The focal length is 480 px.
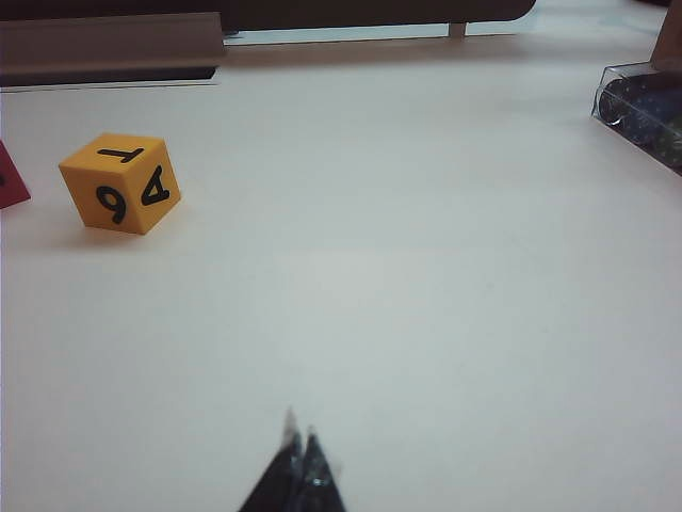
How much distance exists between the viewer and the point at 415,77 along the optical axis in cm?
57.2

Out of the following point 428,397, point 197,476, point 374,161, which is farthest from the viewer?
point 374,161

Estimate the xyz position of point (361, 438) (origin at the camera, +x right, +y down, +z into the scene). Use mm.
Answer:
(7, 82, 216)

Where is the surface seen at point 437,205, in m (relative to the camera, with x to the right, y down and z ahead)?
(0.067, -0.036, 0.360)

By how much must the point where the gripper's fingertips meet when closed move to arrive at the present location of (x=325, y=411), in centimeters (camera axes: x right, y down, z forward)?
(-0.1, 3.7, 13.2)

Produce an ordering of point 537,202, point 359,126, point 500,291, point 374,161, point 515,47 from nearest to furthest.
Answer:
1. point 500,291
2. point 537,202
3. point 374,161
4. point 359,126
5. point 515,47

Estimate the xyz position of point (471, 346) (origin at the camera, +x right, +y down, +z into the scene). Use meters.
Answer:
(0.065, 0.048, 0.255)

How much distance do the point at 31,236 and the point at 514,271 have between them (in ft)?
1.093

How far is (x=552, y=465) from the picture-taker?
204 millimetres

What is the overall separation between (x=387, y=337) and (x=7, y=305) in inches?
8.97

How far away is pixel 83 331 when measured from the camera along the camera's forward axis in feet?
0.898

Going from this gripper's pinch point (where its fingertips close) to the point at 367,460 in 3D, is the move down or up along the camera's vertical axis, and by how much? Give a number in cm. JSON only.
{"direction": "down", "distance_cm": 5.1}

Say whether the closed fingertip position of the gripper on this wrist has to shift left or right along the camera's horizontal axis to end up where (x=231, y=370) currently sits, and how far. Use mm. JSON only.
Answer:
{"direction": "left", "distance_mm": 50}

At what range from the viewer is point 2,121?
1.691 ft

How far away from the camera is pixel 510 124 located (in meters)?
0.463

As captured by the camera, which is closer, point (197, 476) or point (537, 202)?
point (197, 476)

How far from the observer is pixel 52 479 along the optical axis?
206mm

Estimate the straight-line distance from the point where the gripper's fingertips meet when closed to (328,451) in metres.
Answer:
0.127

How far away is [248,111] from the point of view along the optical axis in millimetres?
512

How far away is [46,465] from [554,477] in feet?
0.712

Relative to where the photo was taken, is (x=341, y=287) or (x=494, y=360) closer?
(x=494, y=360)

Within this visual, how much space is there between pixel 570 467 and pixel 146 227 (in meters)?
0.296

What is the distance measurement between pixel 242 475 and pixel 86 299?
0.517 ft

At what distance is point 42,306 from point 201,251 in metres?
0.097

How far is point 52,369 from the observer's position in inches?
9.97

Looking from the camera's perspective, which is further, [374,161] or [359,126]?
[359,126]

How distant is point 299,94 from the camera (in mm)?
545
